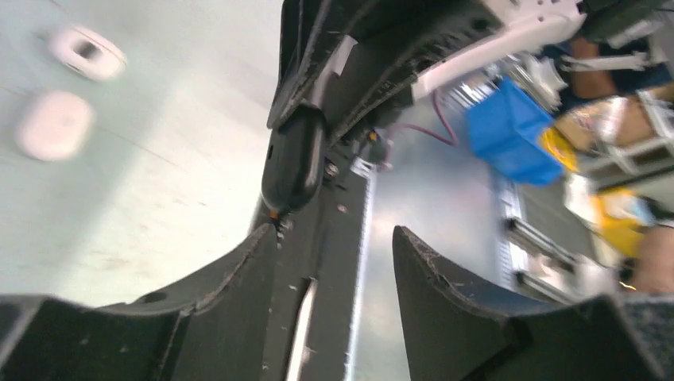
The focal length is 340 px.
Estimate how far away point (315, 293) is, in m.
0.394
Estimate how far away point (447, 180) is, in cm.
65.6
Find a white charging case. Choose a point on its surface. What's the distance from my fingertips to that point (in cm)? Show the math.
Where the fingertips would meet: pixel (333, 232), depth ≈ 14.9 cm
White charging case: pixel (85, 51), depth ≈ 31.5 cm
Ahead = object depth - fingertip depth = 31.5 - 14.9 = 16.6 cm
Right of the fingertips ≈ -23.4 cm
Down from the fingertips ≈ -14.8 cm
Straight-line distance = √(ahead² + right² + down²) = √(16.6² + (-23.4)² + (-14.8)²) = 32.3 cm
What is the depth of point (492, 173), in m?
0.787
